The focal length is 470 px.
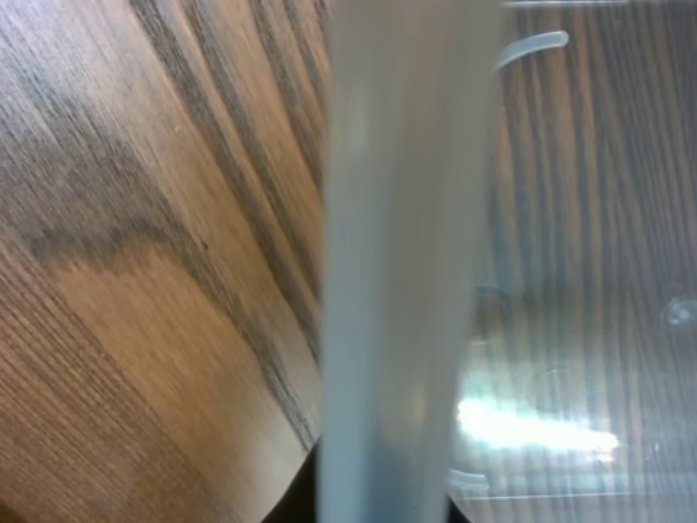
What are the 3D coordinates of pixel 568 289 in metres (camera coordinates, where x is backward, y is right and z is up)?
(-0.133, 0.064, -0.008)

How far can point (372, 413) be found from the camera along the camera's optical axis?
155mm

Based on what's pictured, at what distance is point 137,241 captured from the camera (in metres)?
0.129

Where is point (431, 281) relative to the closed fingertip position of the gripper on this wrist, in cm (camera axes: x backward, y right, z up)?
(-3.7, 2.0, 2.8)

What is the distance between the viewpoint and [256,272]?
13.2 cm

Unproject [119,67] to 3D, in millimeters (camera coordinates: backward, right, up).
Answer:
(-109, -52, 44)

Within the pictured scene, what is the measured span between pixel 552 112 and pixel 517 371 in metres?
0.079

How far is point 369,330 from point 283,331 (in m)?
0.025

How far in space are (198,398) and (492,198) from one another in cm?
11.0

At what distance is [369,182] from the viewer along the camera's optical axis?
0.393ft

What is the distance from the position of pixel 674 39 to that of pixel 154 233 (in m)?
0.135

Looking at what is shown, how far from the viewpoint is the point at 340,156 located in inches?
4.62

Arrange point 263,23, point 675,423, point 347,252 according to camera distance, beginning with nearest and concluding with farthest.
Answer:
1. point 263,23
2. point 347,252
3. point 675,423

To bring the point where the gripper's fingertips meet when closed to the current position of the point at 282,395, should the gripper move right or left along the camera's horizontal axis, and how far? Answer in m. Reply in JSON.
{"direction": "left", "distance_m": 0.025}

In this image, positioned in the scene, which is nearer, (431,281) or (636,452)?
(431,281)

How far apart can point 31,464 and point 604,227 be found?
20.2 centimetres

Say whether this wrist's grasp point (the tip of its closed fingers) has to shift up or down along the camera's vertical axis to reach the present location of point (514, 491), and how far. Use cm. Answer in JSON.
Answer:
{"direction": "down", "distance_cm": 5.2}

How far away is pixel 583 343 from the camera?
142mm

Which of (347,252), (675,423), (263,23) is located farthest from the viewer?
(675,423)

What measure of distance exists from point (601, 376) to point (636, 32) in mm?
101

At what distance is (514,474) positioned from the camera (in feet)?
0.550

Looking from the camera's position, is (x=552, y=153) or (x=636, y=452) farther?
(x=636, y=452)

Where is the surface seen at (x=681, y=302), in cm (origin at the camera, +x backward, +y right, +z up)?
(-13.4, 9.9, -1.2)

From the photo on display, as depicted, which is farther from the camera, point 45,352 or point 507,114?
point 45,352

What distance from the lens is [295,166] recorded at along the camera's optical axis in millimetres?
118

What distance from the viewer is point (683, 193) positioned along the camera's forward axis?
0.120m

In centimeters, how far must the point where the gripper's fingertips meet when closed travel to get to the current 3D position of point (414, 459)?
8.0
